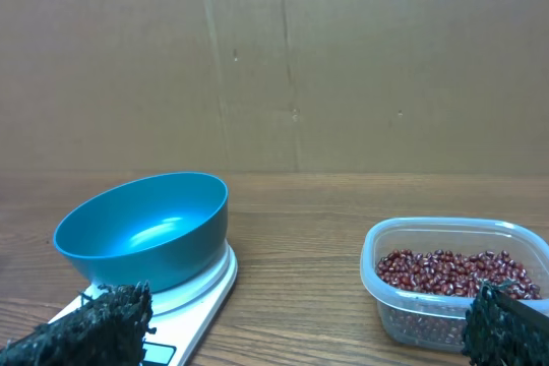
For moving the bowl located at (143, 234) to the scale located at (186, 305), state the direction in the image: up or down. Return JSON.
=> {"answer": "down"}
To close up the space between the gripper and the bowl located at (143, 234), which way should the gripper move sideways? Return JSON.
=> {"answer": "left"}
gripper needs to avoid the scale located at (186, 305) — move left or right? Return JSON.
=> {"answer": "right"}
